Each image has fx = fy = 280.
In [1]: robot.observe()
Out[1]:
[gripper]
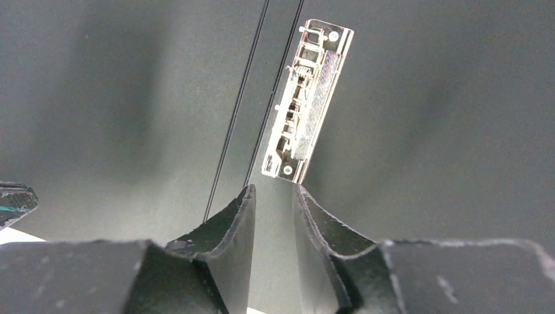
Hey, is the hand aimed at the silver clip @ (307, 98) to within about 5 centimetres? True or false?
True.
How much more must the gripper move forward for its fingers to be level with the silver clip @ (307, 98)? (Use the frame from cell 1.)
Approximately 6.1 centimetres.
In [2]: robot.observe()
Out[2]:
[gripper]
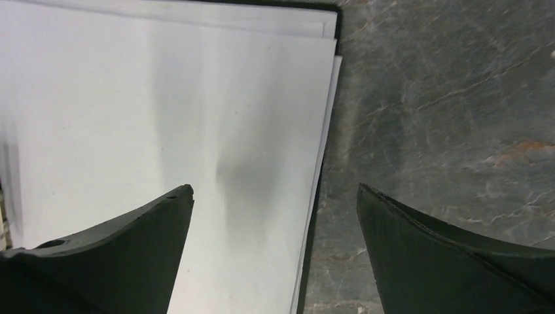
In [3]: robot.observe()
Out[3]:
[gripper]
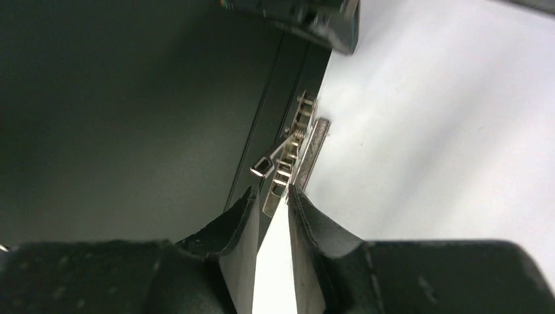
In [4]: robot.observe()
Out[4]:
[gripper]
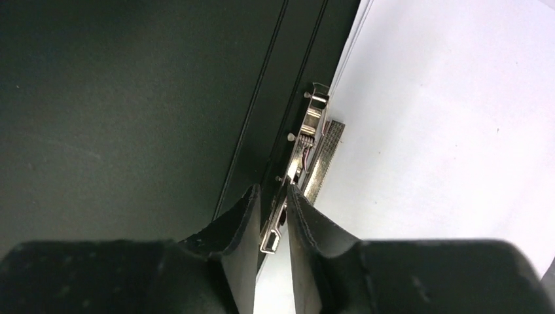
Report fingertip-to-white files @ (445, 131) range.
Approximately 11.7 centimetres.
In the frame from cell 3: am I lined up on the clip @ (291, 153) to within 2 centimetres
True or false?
False.
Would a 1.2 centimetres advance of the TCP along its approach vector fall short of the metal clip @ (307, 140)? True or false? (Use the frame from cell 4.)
True.
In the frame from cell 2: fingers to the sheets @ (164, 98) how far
Approximately 8.9 centimetres.
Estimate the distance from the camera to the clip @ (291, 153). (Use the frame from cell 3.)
Approximately 21.4 centimetres.
